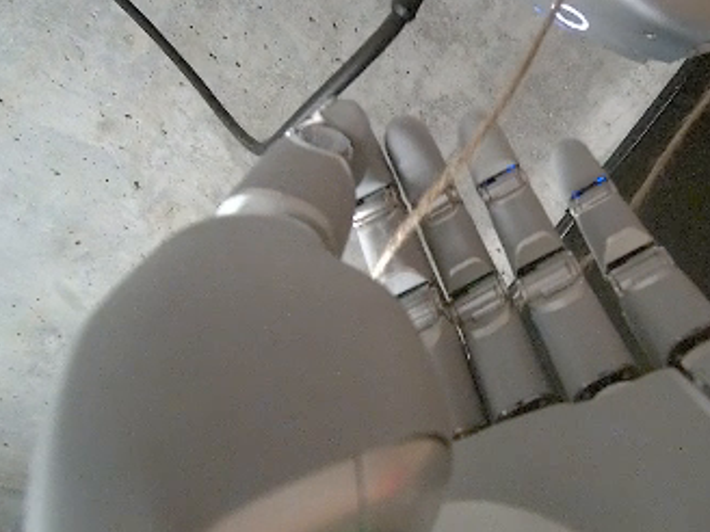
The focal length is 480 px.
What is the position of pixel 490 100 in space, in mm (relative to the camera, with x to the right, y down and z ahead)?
(226, -250, 775)

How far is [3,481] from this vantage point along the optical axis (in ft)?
3.597

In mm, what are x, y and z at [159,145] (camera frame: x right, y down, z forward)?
(-265, -155, 788)

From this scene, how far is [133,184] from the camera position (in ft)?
2.671

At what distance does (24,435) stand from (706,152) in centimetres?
124.5

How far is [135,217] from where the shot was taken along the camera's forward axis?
841mm

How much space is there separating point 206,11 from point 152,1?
2.36 inches

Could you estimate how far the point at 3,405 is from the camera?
1002mm

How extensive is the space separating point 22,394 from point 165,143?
520 millimetres

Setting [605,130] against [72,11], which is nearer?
[72,11]

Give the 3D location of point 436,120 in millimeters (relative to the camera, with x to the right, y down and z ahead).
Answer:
(138, -218, 787)

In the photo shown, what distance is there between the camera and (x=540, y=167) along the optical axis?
829mm

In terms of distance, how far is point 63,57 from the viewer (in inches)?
28.56

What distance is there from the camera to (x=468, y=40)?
0.728 metres

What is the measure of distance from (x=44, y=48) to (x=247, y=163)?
9.95 inches

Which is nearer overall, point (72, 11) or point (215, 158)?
point (72, 11)

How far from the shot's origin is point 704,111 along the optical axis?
62.1cm

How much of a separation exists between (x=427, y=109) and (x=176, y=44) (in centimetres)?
34.7

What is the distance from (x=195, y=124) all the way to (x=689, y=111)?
0.737 metres

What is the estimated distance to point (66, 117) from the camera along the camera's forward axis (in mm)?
763
